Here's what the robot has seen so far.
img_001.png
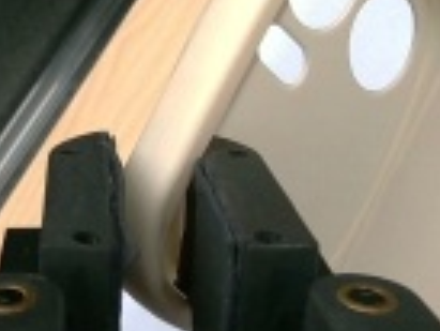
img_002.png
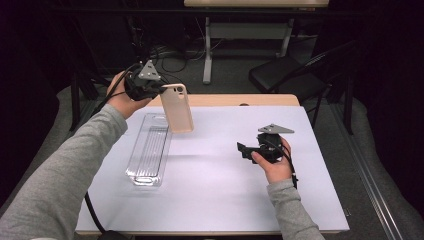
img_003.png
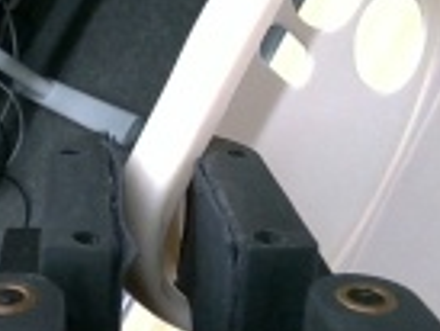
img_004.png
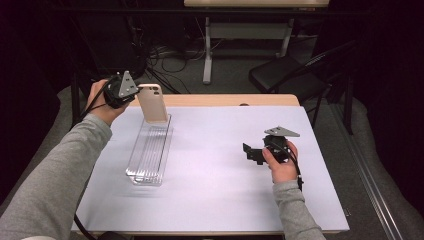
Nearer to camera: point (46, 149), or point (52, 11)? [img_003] Point (46, 149) is the nearer one.
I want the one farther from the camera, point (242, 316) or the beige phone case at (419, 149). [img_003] That's the beige phone case at (419, 149).
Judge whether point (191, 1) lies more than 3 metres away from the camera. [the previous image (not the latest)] no
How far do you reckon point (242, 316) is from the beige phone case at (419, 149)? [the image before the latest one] The distance is about 0.104 metres.
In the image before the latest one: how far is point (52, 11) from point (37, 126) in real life That's roughly 0.383 metres.
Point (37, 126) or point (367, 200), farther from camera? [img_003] Point (37, 126) is the farther one.
